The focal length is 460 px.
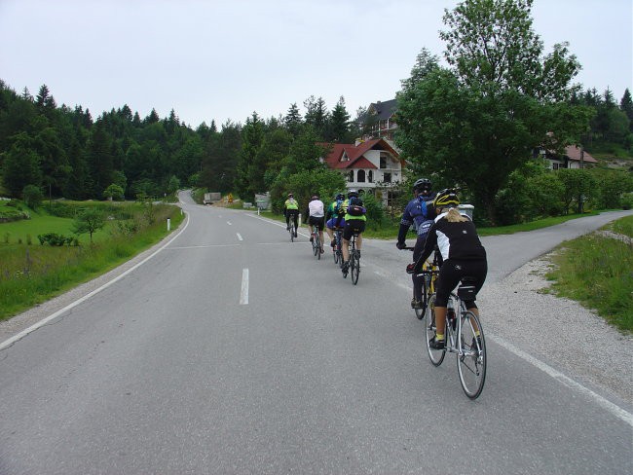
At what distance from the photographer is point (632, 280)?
277 inches

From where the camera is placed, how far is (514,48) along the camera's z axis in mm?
24328

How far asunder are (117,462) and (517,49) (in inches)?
1061

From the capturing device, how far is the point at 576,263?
985 cm

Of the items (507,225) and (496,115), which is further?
(507,225)

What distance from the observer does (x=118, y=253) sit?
1582 centimetres

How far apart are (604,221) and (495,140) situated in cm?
945

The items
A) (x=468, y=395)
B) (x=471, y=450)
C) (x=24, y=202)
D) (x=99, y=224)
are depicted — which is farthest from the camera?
(x=24, y=202)

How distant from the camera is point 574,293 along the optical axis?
7949mm

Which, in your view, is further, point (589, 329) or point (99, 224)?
point (99, 224)

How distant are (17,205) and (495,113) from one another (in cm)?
7188

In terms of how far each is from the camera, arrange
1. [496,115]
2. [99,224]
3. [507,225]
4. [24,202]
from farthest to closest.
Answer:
[24,202] > [99,224] > [507,225] > [496,115]

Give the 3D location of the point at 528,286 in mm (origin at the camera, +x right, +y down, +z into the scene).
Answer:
(4180, 971, 9086)

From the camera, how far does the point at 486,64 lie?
78.9 ft

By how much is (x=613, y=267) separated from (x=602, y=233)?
35.1 feet

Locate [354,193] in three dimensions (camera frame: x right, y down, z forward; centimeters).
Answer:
(83, -96, 996)

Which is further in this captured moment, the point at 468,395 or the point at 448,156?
the point at 448,156

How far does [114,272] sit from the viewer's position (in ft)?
41.3

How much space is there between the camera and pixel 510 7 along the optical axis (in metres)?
24.2

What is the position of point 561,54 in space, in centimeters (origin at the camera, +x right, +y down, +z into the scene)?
(1270, -952, 2388)

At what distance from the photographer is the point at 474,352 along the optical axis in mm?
3967

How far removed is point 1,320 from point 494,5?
2628 centimetres

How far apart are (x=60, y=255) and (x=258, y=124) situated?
62505mm
